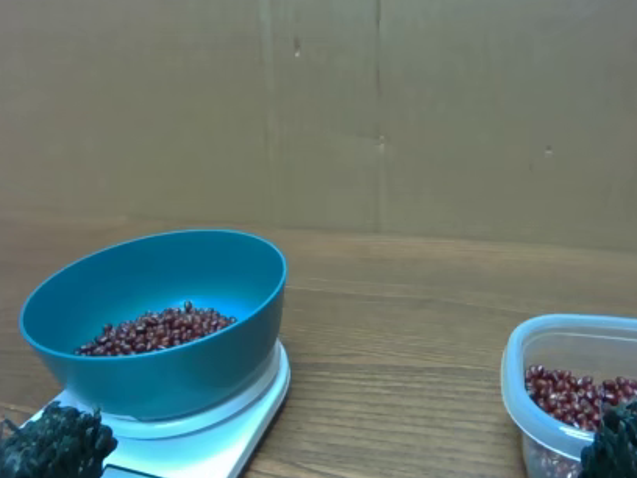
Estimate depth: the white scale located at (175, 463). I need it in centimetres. 29.7 centimetres
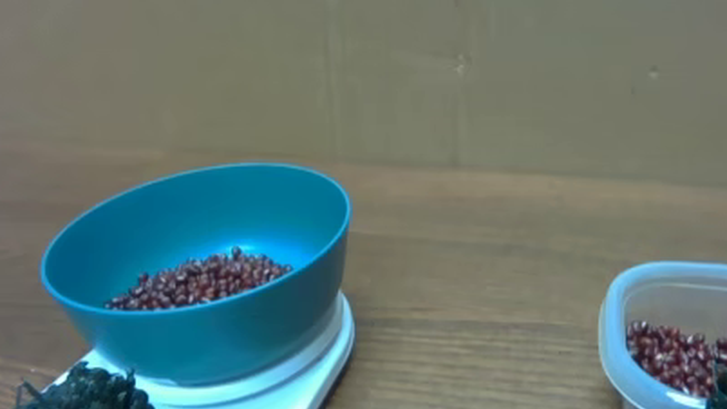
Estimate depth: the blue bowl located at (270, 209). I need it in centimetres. 40.7 centimetres
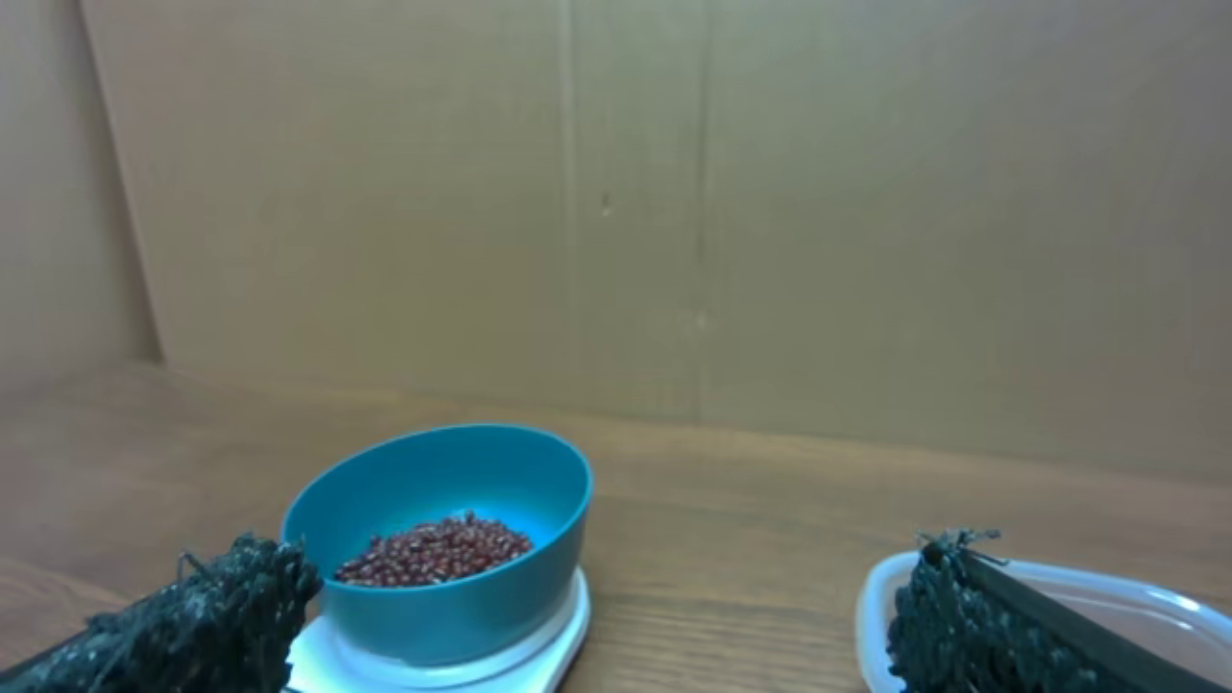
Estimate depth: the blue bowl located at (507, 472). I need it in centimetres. 41.9 centimetres
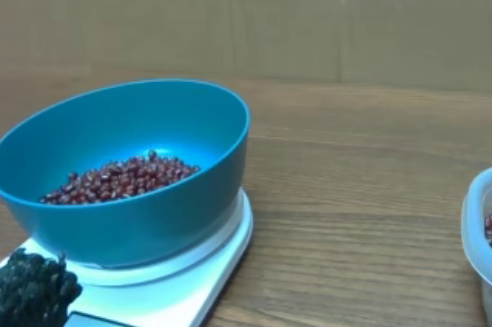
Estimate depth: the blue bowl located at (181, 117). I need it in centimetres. 40.7 centimetres
